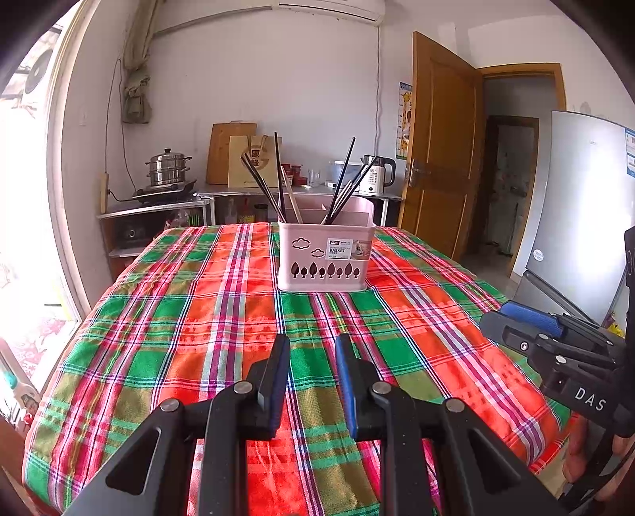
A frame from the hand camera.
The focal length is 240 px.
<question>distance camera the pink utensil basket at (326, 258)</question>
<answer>It's about 0.372 m away.</answer>
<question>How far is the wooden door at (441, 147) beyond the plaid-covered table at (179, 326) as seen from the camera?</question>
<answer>It's 1.028 m farther away.</answer>
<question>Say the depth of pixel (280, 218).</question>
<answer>Approximately 0.348 m.</answer>
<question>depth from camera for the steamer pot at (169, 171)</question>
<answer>It's 1.140 m away.</answer>
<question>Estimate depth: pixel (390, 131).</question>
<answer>Roughly 1.601 m from the viewpoint.</answer>
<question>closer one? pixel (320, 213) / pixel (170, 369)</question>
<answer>Pixel (170, 369), I think.</answer>
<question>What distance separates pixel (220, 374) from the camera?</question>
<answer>Looks like 0.227 m.</answer>
